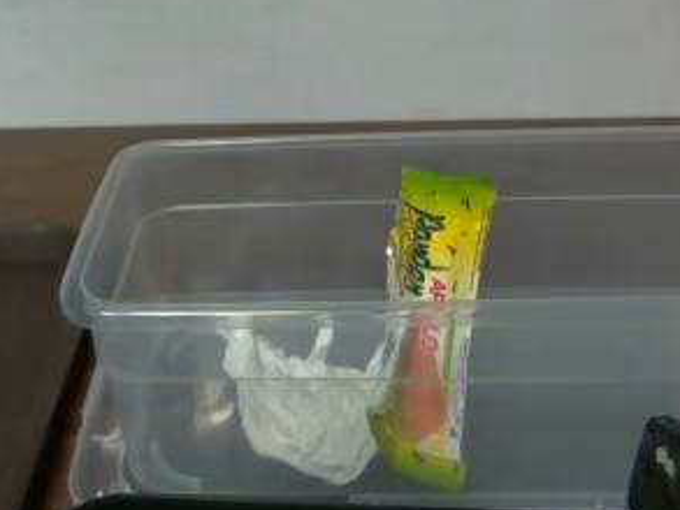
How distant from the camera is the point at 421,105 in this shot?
61.2 cm

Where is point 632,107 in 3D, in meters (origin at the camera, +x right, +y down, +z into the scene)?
(0.230, -0.118, 0.624)

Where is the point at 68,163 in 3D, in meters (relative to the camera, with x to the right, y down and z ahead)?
(-0.206, -0.069, 0.548)

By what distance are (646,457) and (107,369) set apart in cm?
19.3

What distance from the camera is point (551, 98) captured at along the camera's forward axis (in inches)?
24.23

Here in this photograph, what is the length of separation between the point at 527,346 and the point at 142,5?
0.43m

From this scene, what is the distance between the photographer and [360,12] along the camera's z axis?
0.57 m

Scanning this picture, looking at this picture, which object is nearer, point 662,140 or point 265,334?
point 265,334

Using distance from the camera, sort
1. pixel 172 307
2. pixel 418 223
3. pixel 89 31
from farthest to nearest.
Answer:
1. pixel 89 31
2. pixel 418 223
3. pixel 172 307

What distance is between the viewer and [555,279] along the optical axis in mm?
394

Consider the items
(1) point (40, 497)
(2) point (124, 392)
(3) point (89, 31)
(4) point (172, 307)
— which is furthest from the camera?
(3) point (89, 31)

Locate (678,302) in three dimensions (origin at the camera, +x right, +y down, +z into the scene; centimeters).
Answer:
(10.2, 1.4, 24.4)

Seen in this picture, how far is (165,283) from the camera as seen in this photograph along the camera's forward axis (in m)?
0.36

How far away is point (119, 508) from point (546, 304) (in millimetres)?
152

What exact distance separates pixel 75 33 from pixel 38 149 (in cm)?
9.6

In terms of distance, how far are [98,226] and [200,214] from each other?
0.271 ft

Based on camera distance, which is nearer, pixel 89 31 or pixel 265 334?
pixel 265 334

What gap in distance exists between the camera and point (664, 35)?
594 mm

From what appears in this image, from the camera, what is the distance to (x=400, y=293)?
338mm

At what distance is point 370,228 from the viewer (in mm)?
367

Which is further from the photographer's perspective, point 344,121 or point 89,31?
point 344,121

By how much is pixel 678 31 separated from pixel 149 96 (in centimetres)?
41.1

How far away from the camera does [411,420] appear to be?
0.27 meters
